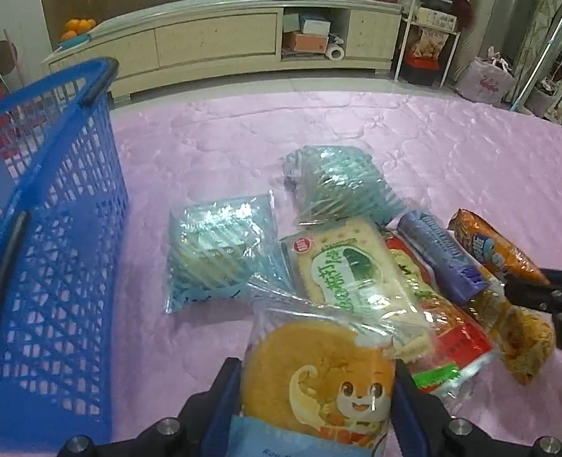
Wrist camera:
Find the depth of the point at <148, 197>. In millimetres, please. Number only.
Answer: 260
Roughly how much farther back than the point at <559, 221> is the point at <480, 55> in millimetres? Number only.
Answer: 1032
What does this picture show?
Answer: A gripper holds a wrapped round snack with a cartoon animal on it, above a pink quilted surface with other packaged items and a blue basket to the left.
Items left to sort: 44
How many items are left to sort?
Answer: There are 44 items left to sort.
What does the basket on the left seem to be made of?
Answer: It seems to be made of plastic.
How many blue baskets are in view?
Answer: One
